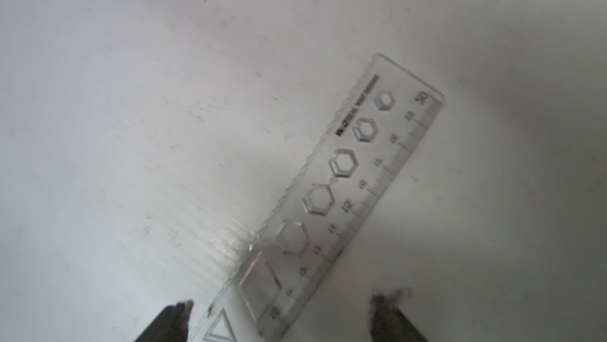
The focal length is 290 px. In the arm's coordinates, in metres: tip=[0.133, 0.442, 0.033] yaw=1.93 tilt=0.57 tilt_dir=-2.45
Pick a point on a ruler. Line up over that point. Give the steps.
Ruler: at (372, 137)
Going straight down, the gripper lands at: (288, 294)
Gap right in the picture ≈ 0.033 m
Gap up in the picture ≈ 0.058 m
Picture right, in the arm's axes = (cos(yaw), sin(yaw)) = (cos(1.93), sin(1.93)) = (-0.352, 0.936)
Picture up, in the arm's axes = (-sin(yaw), cos(yaw)) = (-0.936, -0.352)
Move = gap right × picture right + gap up × picture up = 0.033 × (-0.352, 0.936) + 0.058 × (-0.936, -0.352) = (-0.066, 0.010) m
New position = tip + move = (0.133, 0.442) + (-0.066, 0.010) = (0.067, 0.452) m
Length of the move = √((-0.066)² + 0.010²) = 0.067 m
Lined up to begin with (within 0.02 m)? 0.067 ≥ 0.02, so no
